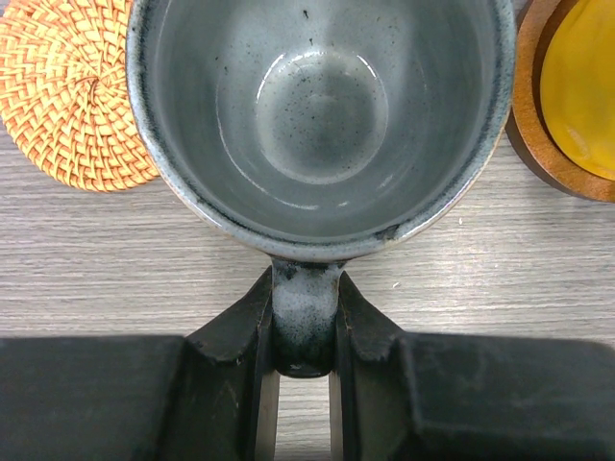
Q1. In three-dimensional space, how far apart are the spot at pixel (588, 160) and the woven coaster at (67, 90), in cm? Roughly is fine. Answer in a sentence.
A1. Taking depth into account, the spot at pixel (588, 160) and the woven coaster at (67, 90) are 22cm apart.

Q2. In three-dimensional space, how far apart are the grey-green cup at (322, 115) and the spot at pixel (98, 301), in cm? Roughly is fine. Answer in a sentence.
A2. Taking depth into account, the grey-green cup at (322, 115) and the spot at pixel (98, 301) are 15cm apart.

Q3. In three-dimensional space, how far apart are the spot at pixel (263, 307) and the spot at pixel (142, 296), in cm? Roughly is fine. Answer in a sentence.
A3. Taking depth into account, the spot at pixel (263, 307) and the spot at pixel (142, 296) are 11cm apart.

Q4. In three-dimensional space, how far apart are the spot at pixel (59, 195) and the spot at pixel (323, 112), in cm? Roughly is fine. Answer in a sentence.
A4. Taking depth into account, the spot at pixel (59, 195) and the spot at pixel (323, 112) are 14cm apart.

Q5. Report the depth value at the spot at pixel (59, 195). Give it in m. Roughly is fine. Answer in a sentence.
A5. The depth of the spot at pixel (59, 195) is 0.18m.

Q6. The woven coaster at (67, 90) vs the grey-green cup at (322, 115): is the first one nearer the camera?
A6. No.

